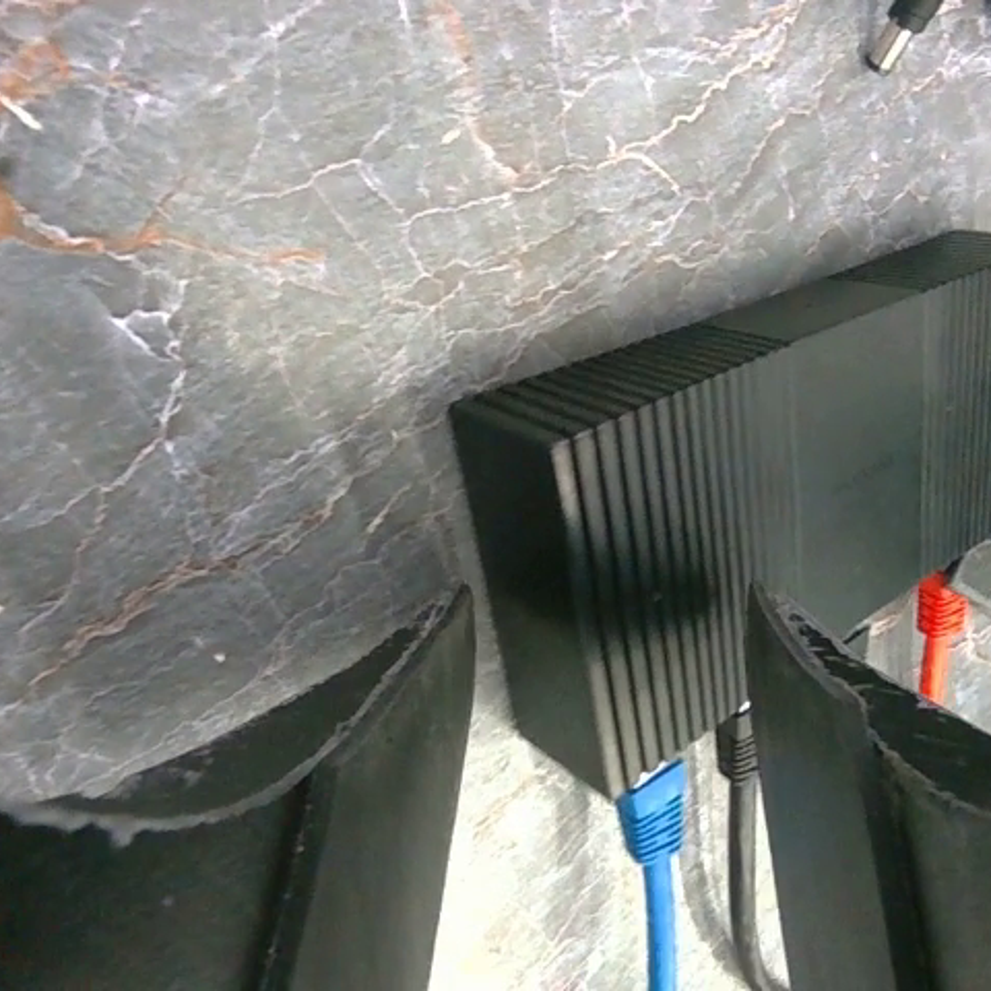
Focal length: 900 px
<question>Which thirds line would the black plug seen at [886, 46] have to cross the centre of the frame to reach: left or right?</question>
<answer>left</answer>
<question>If the arm reached for the image centre instead of the black plug, which way would it need to shift to reach the black plug, left or right?</question>
<answer>right</answer>
